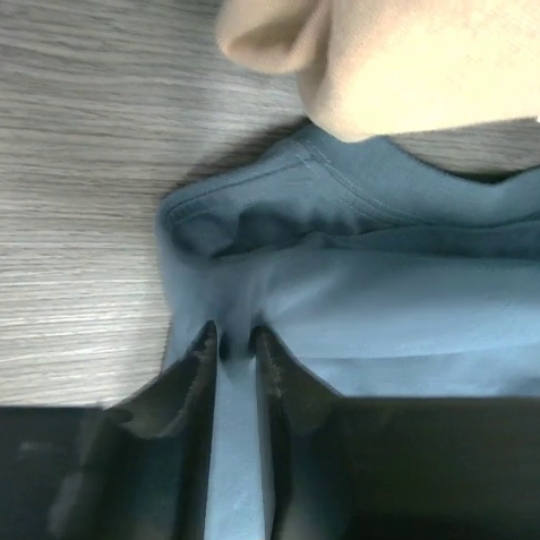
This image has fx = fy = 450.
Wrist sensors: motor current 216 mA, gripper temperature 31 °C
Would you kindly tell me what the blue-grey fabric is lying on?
The blue-grey fabric is lying on a grey surface with a wood-like grain.

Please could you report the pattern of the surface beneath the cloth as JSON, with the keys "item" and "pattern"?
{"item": "surface", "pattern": "streaky wood grain"}

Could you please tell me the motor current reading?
The motor current reading is 216 mA.

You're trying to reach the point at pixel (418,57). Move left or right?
Right.

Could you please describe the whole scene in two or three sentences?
A dark two-fingered gripper is positioned over a piece of folded blue-grey fabric with stitched edges. A peach or tan piece of cloth is at the top right, and both lie on a grey surface with a wood-like grain.

